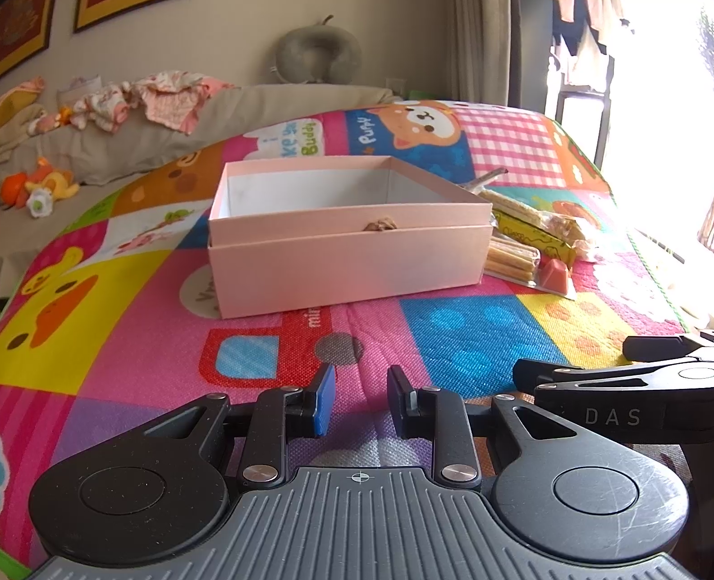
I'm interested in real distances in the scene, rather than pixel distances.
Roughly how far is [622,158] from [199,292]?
3.088 meters

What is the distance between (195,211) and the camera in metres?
0.436

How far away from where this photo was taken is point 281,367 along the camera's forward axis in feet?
0.582

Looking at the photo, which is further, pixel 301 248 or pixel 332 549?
pixel 301 248

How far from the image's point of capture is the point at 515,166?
1.672ft

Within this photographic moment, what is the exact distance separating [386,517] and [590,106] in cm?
337.7

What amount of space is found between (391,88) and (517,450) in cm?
142.0

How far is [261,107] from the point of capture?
0.993 metres

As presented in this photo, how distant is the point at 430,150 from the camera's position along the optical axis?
0.498m

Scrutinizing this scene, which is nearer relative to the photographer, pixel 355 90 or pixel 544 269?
pixel 544 269

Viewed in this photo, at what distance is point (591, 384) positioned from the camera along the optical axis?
4.47 inches

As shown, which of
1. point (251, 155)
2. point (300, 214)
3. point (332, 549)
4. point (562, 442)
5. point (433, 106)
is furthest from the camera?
point (433, 106)

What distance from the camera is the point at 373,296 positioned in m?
0.236

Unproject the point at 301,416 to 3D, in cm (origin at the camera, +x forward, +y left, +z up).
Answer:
(9.8, 1.7, -3.9)

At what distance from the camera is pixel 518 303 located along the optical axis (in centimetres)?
24.2

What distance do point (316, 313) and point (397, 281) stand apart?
0.200 feet

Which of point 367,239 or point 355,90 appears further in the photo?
point 355,90

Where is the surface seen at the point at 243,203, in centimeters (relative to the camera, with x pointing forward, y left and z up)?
(35.8, 12.8, 9.7)

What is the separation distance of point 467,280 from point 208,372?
0.649 feet

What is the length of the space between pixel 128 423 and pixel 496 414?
15.8 centimetres

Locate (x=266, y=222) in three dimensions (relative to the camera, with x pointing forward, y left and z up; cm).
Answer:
(18.7, 5.2, 3.9)

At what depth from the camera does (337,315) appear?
0.725 ft

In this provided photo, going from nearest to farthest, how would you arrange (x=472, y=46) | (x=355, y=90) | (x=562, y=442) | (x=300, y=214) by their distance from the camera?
(x=562, y=442), (x=300, y=214), (x=472, y=46), (x=355, y=90)
